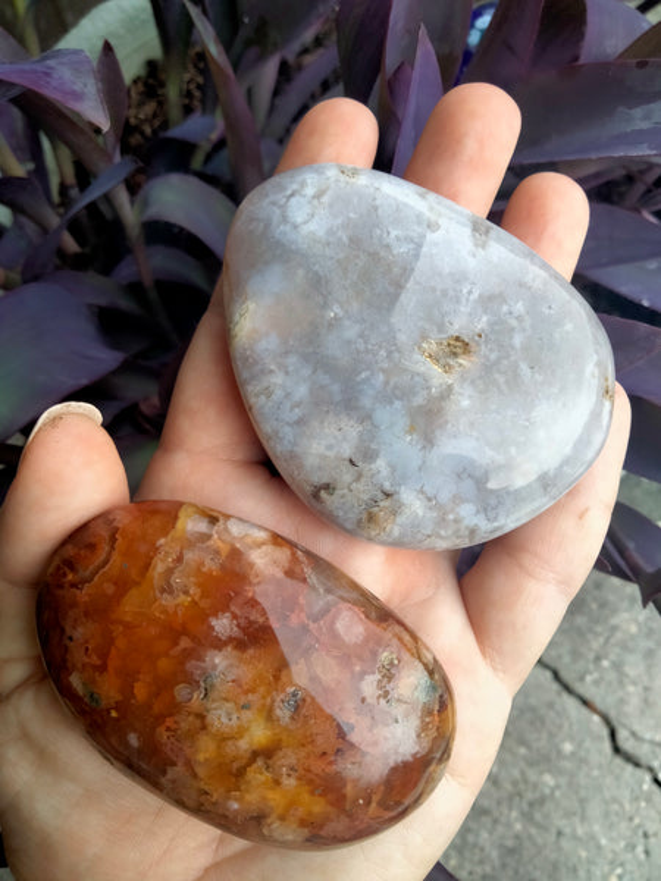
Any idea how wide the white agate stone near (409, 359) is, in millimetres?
56
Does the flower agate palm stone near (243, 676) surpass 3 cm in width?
Yes
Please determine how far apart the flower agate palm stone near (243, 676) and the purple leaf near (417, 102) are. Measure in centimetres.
11.2
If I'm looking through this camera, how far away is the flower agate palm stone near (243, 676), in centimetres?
19.5
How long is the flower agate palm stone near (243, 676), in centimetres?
7.0
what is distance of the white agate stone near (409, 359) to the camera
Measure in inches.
8.2
